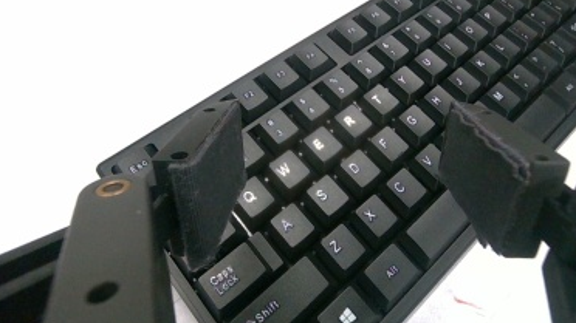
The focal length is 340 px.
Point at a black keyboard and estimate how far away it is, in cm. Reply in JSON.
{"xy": [517, 42], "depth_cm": 18.6}
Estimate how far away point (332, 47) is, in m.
0.177
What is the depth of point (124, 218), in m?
0.064
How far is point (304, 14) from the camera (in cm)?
21.3
